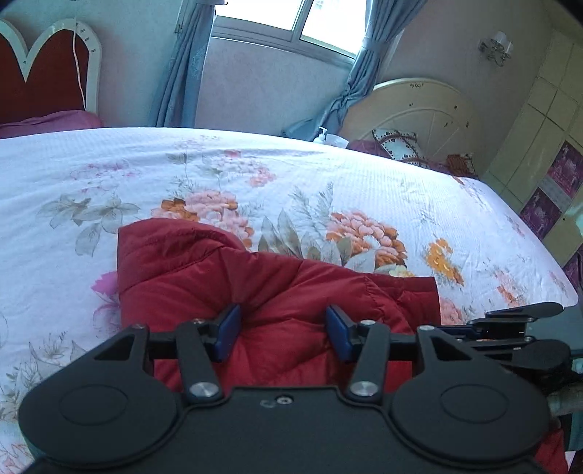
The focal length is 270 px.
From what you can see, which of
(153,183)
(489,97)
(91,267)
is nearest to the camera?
(91,267)

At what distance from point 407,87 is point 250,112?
968mm

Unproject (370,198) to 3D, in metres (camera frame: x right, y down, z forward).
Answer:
(0.140, -0.083, 0.428)

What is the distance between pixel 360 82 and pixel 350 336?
1496 mm

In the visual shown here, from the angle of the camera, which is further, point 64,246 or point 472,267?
point 472,267

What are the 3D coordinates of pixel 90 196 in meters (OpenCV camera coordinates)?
(-0.206, -0.055, 0.230)

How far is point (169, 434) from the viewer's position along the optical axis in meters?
0.04

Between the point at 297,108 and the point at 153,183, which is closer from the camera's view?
the point at 153,183

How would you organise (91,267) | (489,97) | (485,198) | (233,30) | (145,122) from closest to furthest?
(91,267) < (485,198) < (233,30) < (145,122) < (489,97)

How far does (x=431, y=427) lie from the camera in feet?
0.14

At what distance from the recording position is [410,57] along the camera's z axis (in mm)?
1208

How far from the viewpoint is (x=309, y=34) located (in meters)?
1.08

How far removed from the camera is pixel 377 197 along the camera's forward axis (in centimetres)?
43.9

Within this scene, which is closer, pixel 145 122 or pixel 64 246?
pixel 64 246

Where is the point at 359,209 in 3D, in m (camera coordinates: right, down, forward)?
(0.109, -0.058, 0.391)

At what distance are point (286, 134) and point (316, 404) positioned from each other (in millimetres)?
1497

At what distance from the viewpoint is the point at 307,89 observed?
1.27 meters

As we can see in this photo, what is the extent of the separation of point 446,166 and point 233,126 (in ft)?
5.60

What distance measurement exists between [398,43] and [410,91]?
0.32m

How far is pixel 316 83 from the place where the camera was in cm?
125.6

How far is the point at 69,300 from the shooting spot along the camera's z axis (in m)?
0.15

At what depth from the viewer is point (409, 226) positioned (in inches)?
15.75

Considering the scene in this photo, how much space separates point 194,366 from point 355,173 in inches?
18.79
